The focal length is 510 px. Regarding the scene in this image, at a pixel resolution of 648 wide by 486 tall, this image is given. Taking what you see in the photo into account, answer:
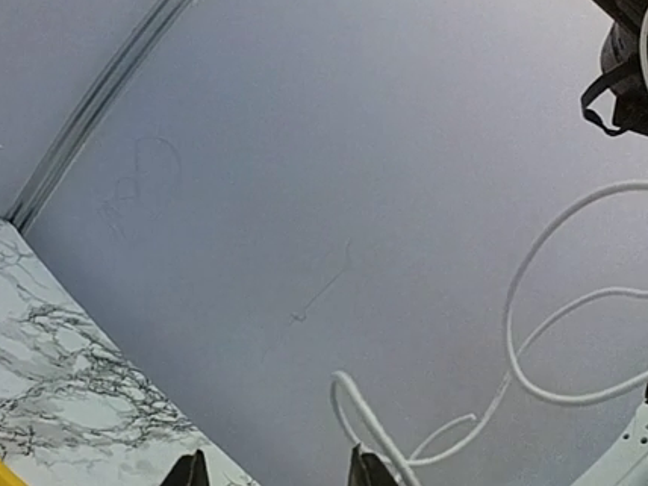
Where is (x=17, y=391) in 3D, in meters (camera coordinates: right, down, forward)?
(-0.268, 0.136, 0.384)

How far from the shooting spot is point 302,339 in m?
0.618

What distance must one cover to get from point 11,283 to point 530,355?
62.0 centimetres

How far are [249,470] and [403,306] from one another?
0.286m

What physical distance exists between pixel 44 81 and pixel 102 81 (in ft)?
0.338

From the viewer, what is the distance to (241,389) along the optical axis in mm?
626

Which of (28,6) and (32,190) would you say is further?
(32,190)

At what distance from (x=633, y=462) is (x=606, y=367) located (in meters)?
0.225

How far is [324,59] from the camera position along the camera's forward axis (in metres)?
0.654

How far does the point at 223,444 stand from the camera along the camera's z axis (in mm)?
621

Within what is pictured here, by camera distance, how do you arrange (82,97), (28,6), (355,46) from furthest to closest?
1. (82,97)
2. (355,46)
3. (28,6)

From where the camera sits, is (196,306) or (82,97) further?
(82,97)

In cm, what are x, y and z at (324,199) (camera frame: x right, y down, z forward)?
(0.1, -5.4, 63.3)

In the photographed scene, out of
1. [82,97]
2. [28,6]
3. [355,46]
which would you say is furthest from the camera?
[82,97]

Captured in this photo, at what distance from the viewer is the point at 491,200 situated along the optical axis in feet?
1.931

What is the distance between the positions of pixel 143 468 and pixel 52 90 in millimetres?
527

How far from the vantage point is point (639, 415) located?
0.362 metres

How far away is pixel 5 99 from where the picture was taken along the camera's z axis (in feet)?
1.877

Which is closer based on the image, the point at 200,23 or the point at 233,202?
the point at 233,202

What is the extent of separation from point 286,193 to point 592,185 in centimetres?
38.4

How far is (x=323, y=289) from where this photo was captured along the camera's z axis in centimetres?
62.1

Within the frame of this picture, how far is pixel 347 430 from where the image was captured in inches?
23.31

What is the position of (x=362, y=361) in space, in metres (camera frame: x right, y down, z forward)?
(0.047, 0.141, 0.600)
